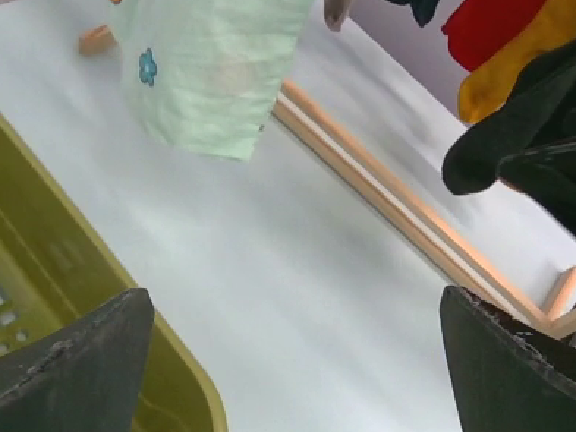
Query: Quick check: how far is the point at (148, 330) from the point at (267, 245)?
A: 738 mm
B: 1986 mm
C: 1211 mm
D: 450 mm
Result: D
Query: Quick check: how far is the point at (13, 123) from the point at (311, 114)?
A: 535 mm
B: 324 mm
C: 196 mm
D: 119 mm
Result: B
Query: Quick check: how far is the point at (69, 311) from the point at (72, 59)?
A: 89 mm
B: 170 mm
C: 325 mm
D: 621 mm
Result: C
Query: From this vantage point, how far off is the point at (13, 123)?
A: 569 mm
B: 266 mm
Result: A
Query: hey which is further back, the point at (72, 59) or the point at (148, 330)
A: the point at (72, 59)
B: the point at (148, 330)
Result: A
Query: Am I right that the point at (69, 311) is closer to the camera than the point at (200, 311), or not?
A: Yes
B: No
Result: A
